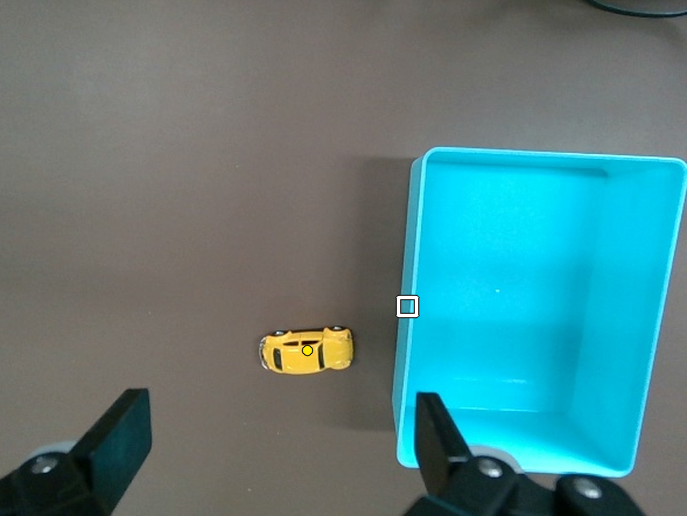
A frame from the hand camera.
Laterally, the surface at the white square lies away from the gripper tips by 4.0 in right.
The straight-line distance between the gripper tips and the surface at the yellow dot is 13.7 in.
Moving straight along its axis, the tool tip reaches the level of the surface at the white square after 10.7 in.
